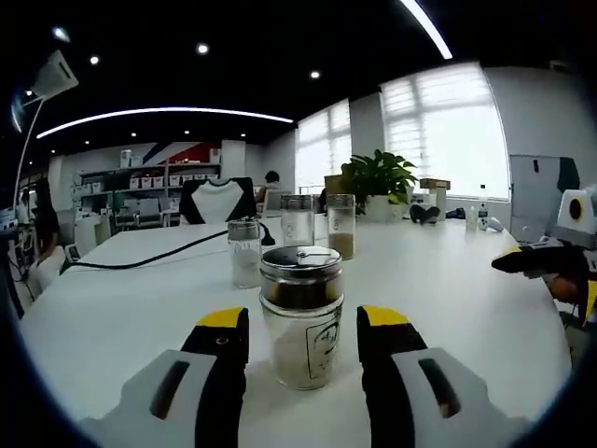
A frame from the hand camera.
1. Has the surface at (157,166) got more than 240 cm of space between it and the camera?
Yes.
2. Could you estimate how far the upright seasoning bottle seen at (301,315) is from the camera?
8.4 cm from the camera.
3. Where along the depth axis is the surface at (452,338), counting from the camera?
About 11.3 cm from the camera.
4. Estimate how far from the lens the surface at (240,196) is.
Approximately 107.8 cm.
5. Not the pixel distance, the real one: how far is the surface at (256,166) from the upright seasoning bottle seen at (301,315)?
Just about 556.0 cm.
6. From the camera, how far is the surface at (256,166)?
I'd say 523.7 cm.
